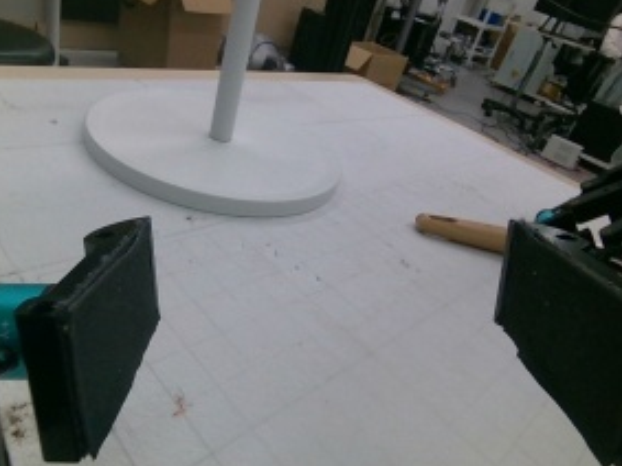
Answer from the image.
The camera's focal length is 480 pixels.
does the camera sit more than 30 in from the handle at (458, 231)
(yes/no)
no
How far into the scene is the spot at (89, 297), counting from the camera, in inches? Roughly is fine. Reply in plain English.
That's 3 in.
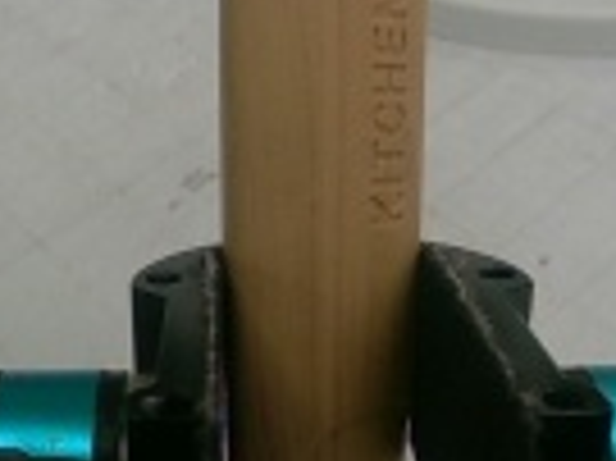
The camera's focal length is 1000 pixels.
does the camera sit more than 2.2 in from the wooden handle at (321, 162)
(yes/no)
yes
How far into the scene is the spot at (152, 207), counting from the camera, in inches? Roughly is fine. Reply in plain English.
That's 9 in.
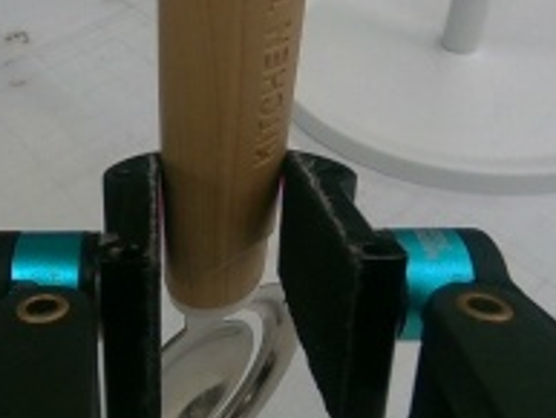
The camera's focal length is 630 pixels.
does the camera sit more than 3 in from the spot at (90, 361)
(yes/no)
no
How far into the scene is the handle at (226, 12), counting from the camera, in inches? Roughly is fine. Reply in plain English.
That's 3 in.
